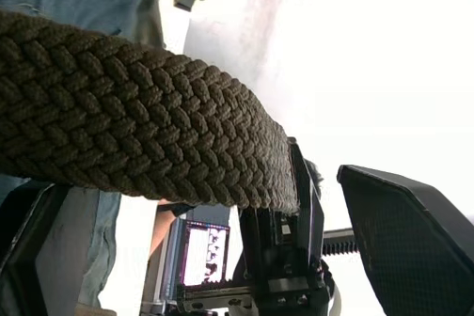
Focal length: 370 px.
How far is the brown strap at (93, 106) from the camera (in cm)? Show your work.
True span ≈ 2.7 cm
Edges: (79, 185), (107, 36)
Span in the image = √((107 − 79)² + (185 − 36)²) = 152 px
Distance = focal length × true span / span in the image = 370 × 2.7 / 152 = 6.6 cm
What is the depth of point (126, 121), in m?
0.065
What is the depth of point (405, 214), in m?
0.073
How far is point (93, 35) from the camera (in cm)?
6.5
